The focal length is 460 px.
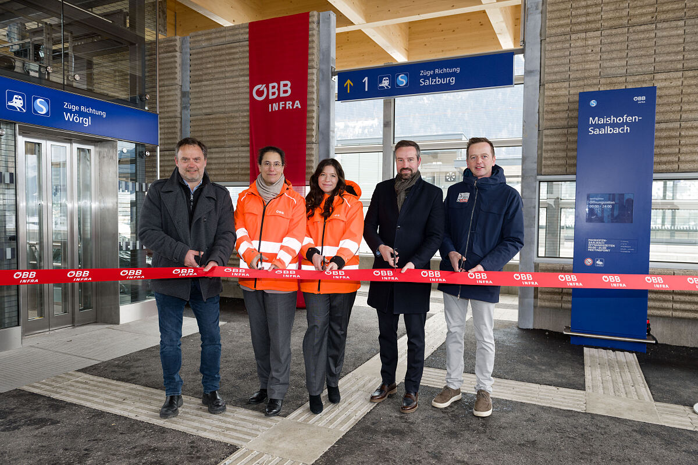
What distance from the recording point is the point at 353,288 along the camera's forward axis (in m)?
3.16

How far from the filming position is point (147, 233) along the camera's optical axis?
10.1ft

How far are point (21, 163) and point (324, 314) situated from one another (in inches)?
160

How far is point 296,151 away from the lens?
268 inches

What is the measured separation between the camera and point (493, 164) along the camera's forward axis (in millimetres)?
3340

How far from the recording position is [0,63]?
15.2 ft

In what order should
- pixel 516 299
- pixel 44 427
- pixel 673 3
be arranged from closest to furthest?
pixel 44 427 < pixel 673 3 < pixel 516 299

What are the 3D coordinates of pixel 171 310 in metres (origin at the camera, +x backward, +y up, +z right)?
(-3.12, -0.53, -1.19)

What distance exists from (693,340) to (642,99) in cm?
269

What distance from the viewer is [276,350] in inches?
123

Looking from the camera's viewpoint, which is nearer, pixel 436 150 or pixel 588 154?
pixel 588 154

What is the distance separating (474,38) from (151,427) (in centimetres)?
847

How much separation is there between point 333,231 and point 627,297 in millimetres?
3542

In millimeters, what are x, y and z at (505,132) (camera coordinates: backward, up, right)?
(-7695, 1664, 2590)

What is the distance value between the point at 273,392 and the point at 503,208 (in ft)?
6.57

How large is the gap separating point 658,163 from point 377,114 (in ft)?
15.3

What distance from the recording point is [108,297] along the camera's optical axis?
19.6 feet

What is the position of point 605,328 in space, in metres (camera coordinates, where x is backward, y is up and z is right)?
(-4.96, -1.02, 2.74)

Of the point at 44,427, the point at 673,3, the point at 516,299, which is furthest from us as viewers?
the point at 516,299

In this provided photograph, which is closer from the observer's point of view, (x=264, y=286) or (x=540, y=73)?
(x=264, y=286)

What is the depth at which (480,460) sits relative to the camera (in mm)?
2625

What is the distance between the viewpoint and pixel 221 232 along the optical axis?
3.26 meters
